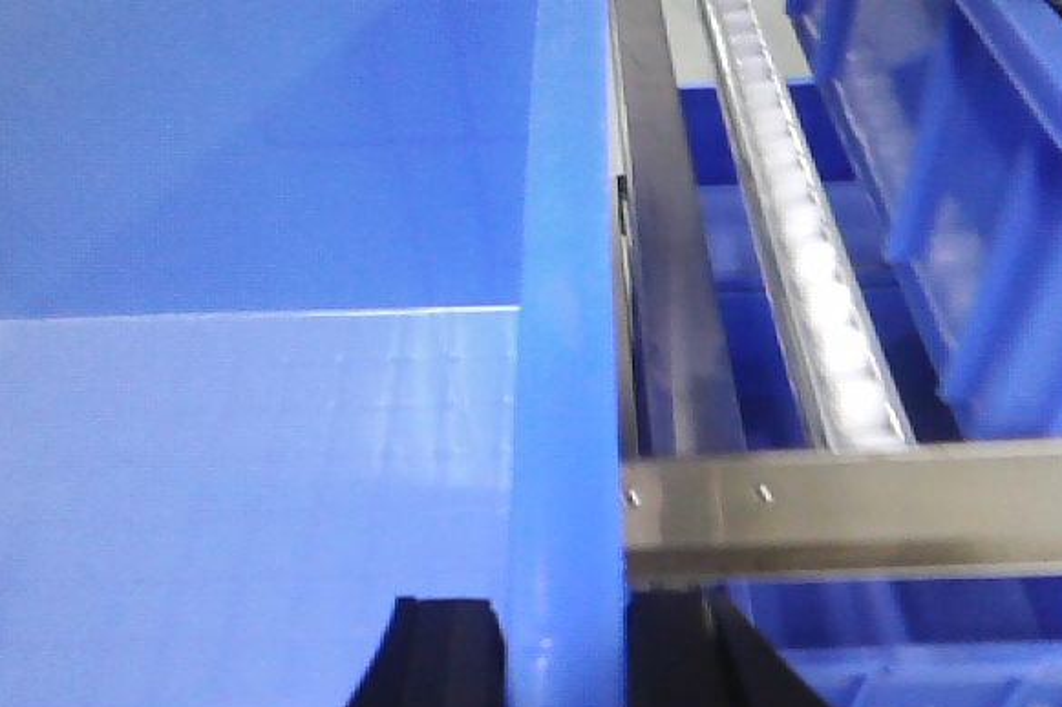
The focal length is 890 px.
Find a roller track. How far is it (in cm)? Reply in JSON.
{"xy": [810, 254], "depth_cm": 48.1}
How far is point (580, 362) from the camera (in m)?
0.11
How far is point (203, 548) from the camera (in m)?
0.29
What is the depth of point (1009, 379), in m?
0.37
